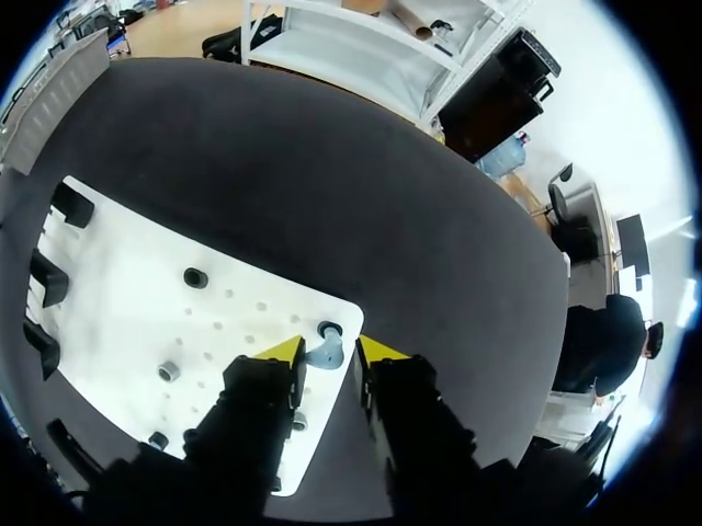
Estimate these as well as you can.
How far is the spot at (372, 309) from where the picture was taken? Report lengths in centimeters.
Its depth is about 14.6 centimeters.
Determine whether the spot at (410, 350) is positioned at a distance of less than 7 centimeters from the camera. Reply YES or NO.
NO
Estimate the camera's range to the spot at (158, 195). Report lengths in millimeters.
Its depth is about 121 millimeters.
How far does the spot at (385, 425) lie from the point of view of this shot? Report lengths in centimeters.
6.2 centimeters.
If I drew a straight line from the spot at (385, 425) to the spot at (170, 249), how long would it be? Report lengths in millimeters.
About 143 millimeters, straight-line.
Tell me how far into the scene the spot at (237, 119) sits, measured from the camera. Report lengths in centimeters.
That's 14.8 centimeters.
